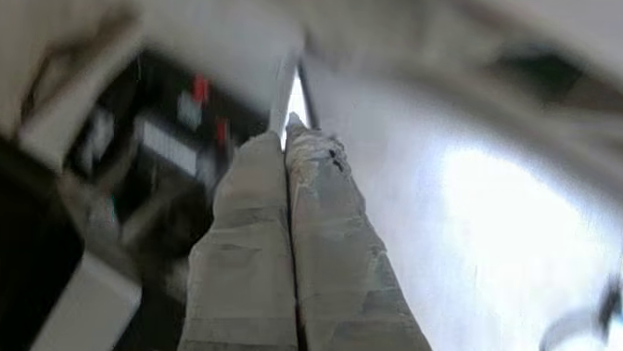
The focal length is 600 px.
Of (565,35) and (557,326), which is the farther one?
(557,326)

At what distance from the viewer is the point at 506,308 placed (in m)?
1.291

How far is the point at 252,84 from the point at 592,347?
88.5cm

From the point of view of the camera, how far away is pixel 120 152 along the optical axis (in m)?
1.124

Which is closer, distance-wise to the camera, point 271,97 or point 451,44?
point 451,44

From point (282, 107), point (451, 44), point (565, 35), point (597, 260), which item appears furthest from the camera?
point (597, 260)

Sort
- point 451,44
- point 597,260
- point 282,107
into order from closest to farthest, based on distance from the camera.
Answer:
point 451,44, point 282,107, point 597,260

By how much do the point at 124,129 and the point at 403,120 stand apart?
55.8 centimetres

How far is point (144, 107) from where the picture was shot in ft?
3.619

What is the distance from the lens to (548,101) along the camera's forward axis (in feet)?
2.542

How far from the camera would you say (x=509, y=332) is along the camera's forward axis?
1301mm

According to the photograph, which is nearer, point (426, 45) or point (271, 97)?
point (426, 45)

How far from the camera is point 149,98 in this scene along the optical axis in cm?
110.0

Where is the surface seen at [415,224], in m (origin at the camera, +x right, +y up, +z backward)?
(0.212, -0.101, -1.279)

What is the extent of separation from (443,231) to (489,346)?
26.8cm

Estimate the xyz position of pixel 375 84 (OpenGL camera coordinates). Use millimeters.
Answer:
(123, 181, -1222)

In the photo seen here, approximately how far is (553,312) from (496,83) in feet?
2.239

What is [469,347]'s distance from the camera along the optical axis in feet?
4.315

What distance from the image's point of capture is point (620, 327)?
4.192ft

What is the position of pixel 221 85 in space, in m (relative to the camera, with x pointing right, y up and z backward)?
(-0.157, 0.154, -1.021)

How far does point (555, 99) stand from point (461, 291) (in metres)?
0.621

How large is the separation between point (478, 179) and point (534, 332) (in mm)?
343

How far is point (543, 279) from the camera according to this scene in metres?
1.273
